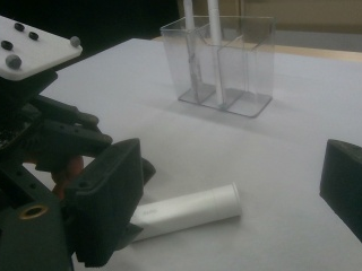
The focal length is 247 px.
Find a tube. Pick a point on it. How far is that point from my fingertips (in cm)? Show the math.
Where the fingertips would meet: pixel (228, 150), depth ~ 11.2 cm
Tube: pixel (190, 209), depth ~ 18.1 cm
Ahead = object depth - fingertip depth = 18.1 - 11.2 = 6.9 cm
Right of the fingertips ~ -2.2 cm
Down from the fingertips ~ 4.8 cm
Total distance = sqrt(ahead**2 + right**2 + down**2) = sqrt(6.9**2 + (-2.2)**2 + 4.8**2) = 8.7 cm
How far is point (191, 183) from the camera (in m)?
0.231
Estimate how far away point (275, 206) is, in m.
0.199
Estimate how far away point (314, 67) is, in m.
0.393
